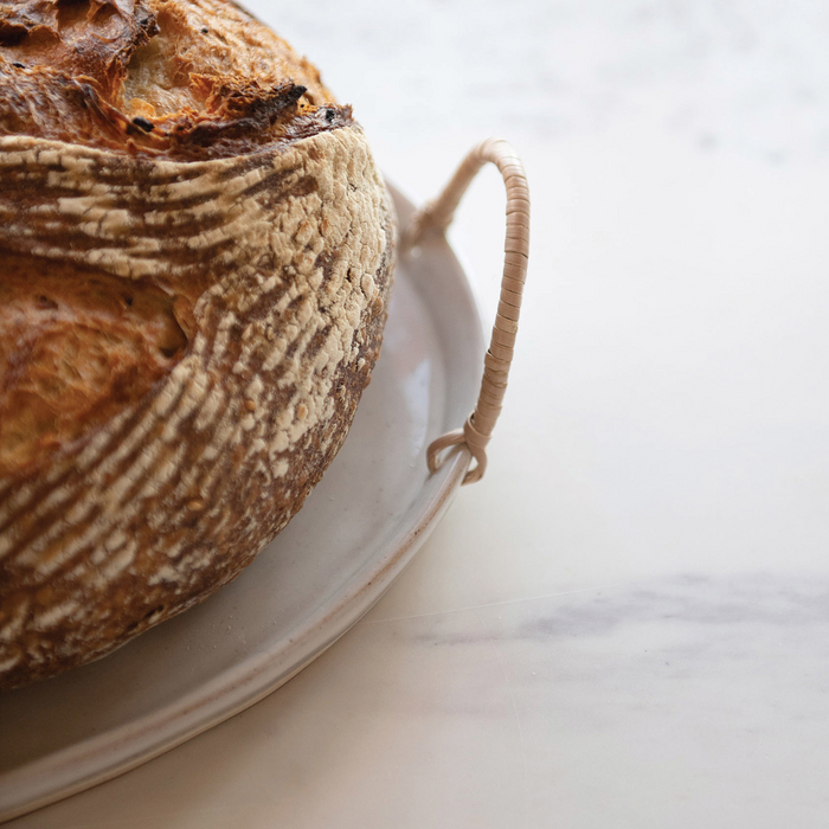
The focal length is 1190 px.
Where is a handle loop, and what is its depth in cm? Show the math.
Position in the image: (508, 293)
Edges: (477, 480), (489, 139)
Size in pixels = √((489 − 477)² + (480 − 139)²) = 341 px
Actual size ≈ 9.0 cm
Distance = focal length × actual size ÷ size in pixels = 1190 × 9.0 ÷ 341 = 31.4 cm
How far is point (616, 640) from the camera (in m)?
0.326
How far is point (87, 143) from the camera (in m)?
0.267
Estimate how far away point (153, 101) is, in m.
0.291
